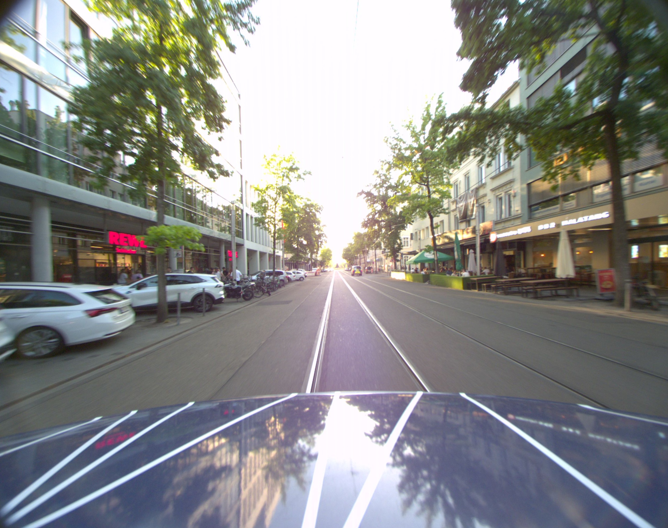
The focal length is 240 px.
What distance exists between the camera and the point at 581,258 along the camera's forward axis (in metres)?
16.6

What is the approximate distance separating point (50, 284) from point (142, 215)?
462 cm

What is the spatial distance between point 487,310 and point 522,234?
28.1 feet

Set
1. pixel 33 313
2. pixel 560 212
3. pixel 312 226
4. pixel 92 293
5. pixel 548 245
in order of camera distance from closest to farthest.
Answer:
pixel 33 313 → pixel 92 293 → pixel 560 212 → pixel 548 245 → pixel 312 226

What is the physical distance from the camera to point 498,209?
20036 mm

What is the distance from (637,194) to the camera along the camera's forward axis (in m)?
10.6

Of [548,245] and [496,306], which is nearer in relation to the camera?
[496,306]

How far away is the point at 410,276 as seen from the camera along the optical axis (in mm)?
26506

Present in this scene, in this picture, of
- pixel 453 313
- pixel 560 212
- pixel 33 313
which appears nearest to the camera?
pixel 33 313

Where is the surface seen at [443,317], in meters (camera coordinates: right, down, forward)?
(3.53, 1.74, 7.77)

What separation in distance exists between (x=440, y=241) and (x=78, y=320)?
2694cm

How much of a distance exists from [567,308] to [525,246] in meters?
10.3

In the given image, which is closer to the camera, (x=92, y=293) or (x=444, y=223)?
(x=92, y=293)

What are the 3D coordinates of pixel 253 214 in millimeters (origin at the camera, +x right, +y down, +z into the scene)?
(-8933, -5440, 27455)

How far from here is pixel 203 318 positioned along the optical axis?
29.2ft

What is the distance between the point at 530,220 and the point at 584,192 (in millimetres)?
3677

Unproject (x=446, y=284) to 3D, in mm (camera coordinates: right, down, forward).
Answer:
(8335, 1542, 17865)

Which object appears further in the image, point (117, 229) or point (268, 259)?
point (268, 259)

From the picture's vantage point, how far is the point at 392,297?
1304 centimetres

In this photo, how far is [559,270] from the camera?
9.74m

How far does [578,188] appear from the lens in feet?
43.4

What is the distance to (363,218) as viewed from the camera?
39562mm

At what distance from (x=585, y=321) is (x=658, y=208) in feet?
18.2
